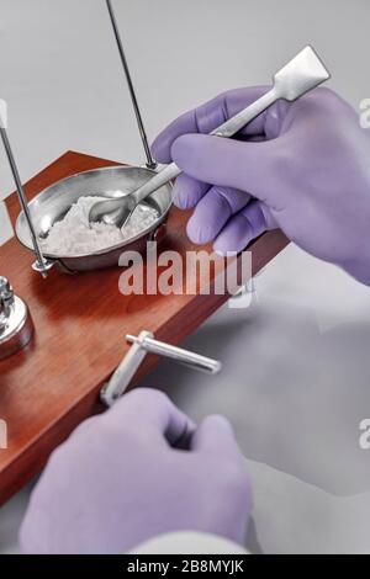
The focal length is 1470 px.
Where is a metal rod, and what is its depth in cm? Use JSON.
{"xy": [176, 354], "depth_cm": 68.2}
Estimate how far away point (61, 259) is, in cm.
75.7
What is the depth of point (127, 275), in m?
0.764
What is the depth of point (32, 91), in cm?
107.3
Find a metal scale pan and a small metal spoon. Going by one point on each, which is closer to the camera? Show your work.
Metal scale pan: at (93, 187), depth ≈ 81.8 cm
Small metal spoon: at (281, 88), depth ≈ 73.8 cm
Depths: 73.8 < 81.8
Closer: small metal spoon
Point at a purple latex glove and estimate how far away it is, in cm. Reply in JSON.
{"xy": [137, 481], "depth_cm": 62.0}
